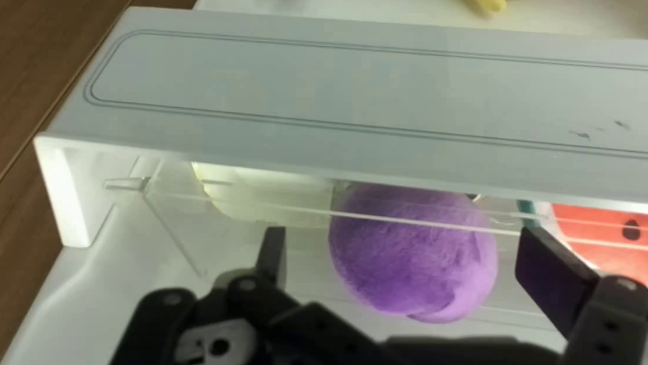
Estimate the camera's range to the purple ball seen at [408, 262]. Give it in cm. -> About 18.0 centimetres
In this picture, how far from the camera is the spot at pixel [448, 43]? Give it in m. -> About 0.192 metres
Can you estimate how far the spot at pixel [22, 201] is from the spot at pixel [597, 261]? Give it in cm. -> About 59.0 centimetres
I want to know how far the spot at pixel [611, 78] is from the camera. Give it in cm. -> About 17.7 centimetres
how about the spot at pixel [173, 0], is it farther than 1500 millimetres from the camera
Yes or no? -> No
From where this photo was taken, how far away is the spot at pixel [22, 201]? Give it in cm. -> About 52.0 centimetres
